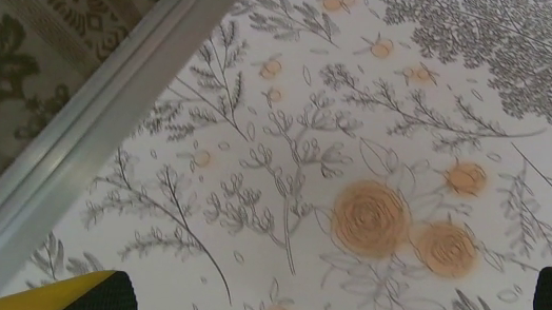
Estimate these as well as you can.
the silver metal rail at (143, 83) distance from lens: 25.6 cm
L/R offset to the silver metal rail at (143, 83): left 11.7 cm
